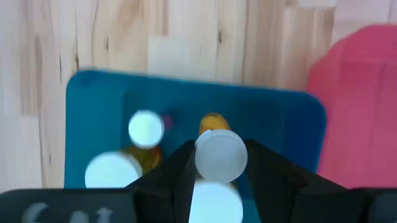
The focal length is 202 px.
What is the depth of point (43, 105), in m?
0.230
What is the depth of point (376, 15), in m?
0.177
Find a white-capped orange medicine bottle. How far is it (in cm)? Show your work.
Location: (219, 154)
Edge pixels: (196, 147), (245, 147)
Size in the image = 245 − 196 = 49 px
Physical size ≈ 2.4 cm
Depth = focal length × physical size ÷ size in the image = 202 × 2.4 ÷ 49 = 9.9 cm
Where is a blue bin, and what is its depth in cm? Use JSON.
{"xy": [93, 105], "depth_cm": 17.2}
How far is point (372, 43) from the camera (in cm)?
17.9
